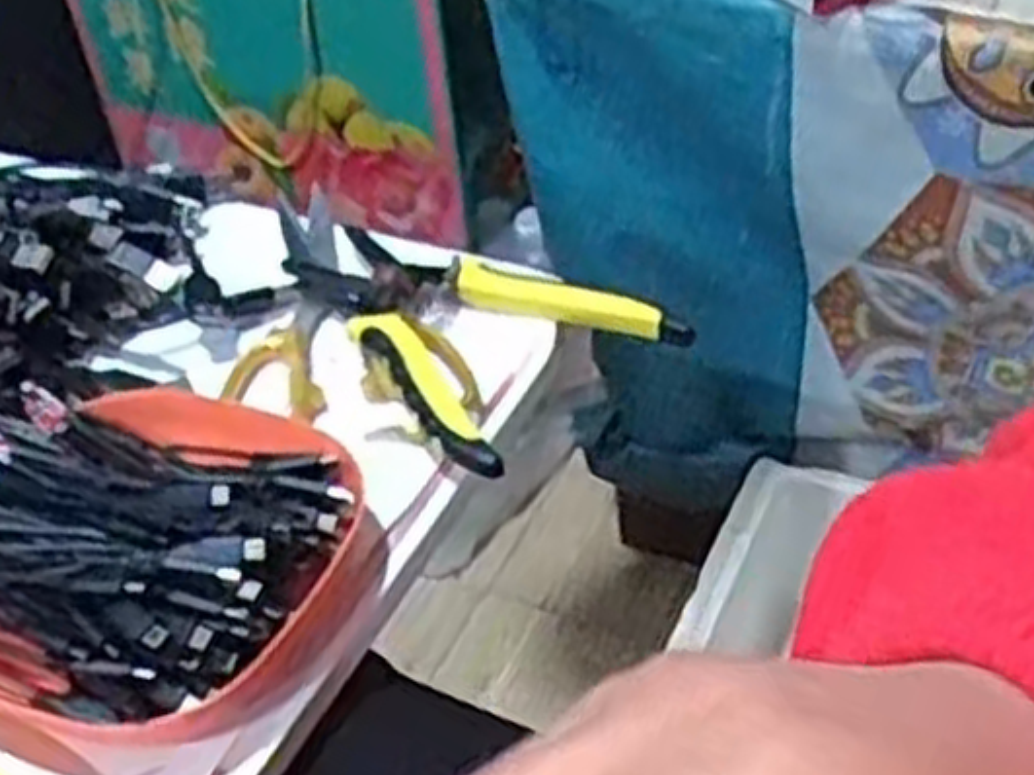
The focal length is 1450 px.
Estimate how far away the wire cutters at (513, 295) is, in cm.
58.2
